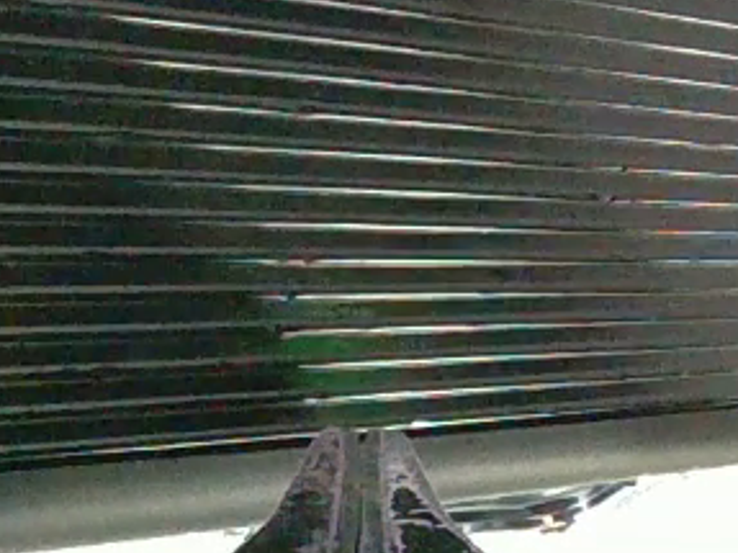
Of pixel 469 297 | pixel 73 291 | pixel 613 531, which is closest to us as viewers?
pixel 73 291

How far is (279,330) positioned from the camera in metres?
0.154

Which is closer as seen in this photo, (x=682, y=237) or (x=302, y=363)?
(x=302, y=363)

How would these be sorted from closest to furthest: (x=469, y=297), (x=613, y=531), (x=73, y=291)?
(x=73, y=291)
(x=469, y=297)
(x=613, y=531)

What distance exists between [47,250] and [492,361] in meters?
0.071

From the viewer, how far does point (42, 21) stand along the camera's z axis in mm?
133

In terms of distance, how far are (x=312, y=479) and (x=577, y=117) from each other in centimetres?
8.2

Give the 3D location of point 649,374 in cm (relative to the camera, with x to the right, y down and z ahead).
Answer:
(4.8, 1.7, 19.0)

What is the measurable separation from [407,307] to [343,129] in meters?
0.028

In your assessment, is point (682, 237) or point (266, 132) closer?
point (266, 132)

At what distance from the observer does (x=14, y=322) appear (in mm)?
136

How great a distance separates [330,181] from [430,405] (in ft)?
0.127

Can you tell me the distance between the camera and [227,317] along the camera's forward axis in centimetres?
15.0

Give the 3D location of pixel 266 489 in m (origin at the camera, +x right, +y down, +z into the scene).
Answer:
(-0.015, 0.031, 0.158)

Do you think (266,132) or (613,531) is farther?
(613,531)

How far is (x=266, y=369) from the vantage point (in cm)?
15.4

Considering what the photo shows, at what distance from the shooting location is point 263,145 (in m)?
0.149

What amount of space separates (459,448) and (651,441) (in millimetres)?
41

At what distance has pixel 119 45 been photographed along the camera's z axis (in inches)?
5.42

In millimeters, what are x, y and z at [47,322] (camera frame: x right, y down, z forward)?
(-40, 6, 139)

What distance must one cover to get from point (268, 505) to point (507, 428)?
0.042 metres

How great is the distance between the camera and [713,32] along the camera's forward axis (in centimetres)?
18.4

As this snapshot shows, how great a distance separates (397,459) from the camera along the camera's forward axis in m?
0.126
